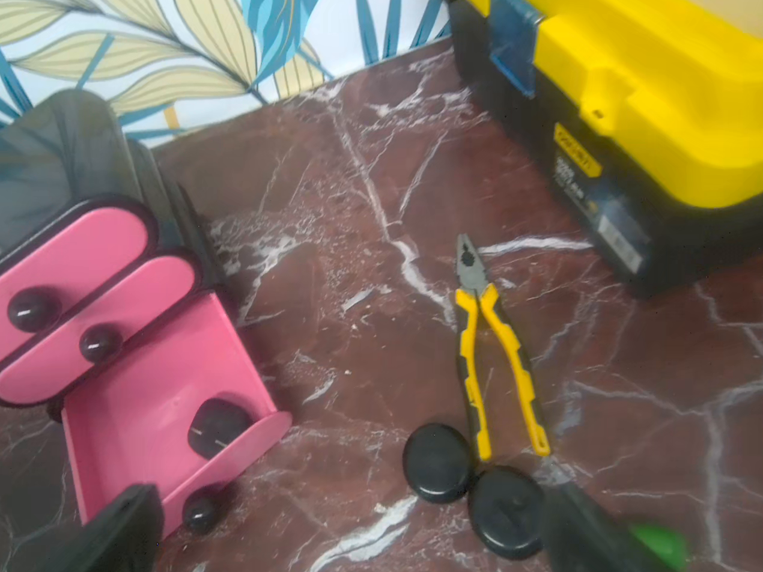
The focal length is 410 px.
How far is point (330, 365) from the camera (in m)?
0.36
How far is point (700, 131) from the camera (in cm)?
18.3
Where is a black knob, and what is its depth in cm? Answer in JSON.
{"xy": [35, 306], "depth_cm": 28.0}
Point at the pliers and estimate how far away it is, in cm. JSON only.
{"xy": [476, 297], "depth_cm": 33.2}
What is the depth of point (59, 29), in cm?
54.1
